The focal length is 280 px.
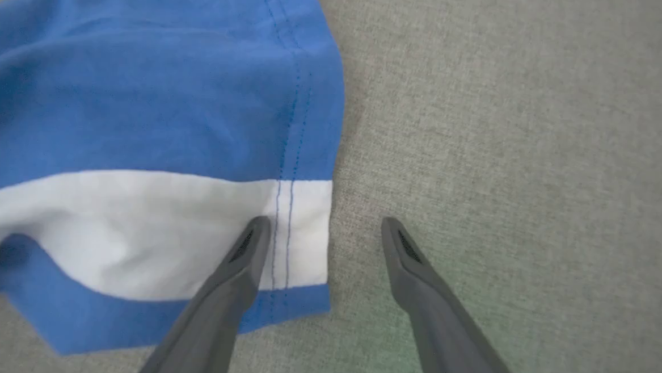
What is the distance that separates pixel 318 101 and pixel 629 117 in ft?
0.47

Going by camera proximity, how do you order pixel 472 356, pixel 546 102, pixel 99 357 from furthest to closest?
pixel 546 102 → pixel 99 357 → pixel 472 356

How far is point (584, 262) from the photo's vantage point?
0.11m

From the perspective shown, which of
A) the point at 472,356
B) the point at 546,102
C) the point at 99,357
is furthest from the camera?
the point at 546,102

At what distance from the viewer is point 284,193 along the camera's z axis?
4.32 inches

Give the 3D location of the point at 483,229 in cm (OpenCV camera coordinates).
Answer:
(6.0, 1.7, 10.9)

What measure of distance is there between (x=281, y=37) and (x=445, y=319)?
122 mm

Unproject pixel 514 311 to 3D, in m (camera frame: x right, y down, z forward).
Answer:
(0.071, 0.048, 0.102)

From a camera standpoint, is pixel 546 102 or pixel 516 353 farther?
pixel 546 102

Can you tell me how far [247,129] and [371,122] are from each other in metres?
0.05

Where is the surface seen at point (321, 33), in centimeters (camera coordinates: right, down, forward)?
(-0.4, -6.5, 12.2)

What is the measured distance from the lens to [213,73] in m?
0.10

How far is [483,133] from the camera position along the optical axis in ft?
0.39

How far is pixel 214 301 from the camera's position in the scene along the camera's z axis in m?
0.07

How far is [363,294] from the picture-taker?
0.10 meters

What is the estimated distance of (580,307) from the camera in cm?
10.2

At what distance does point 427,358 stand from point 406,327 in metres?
0.04

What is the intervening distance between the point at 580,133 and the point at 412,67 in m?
0.08

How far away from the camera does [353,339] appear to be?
0.325 ft

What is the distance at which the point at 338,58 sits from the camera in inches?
4.70

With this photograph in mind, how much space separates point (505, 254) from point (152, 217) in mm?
130

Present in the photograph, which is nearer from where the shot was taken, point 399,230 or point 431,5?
point 399,230
